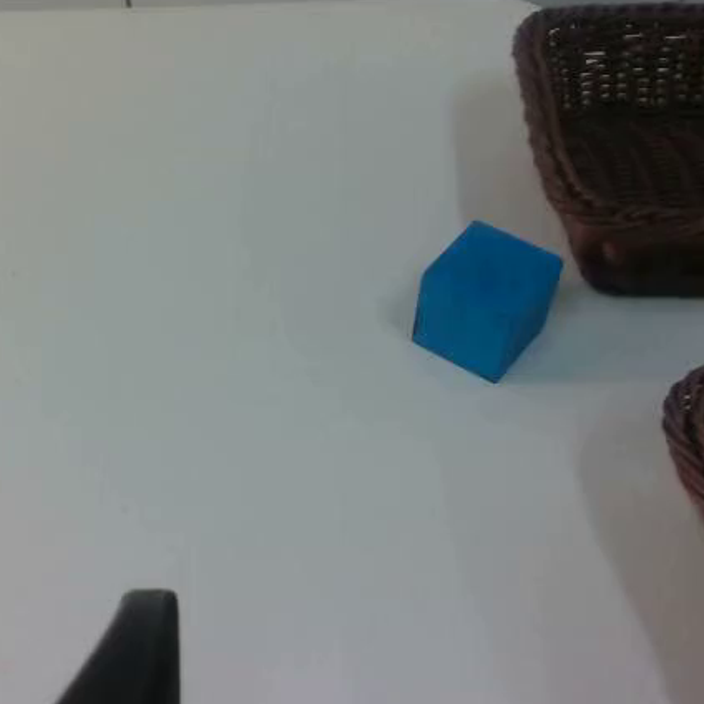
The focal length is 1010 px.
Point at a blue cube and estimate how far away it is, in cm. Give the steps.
Location: (484, 299)
Endpoints: (451, 363), (514, 237)
Apparent size = sqrt((514 - 451)**2 + (363 - 237)**2) = 141 px
Physical size ~ 6.9 cm
Distance from the camera = focal length * physical size / apparent size = 1010 * 6.9 / 141 = 49.4 cm
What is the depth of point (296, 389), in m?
0.512
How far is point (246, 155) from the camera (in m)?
0.635
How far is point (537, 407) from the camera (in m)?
0.497
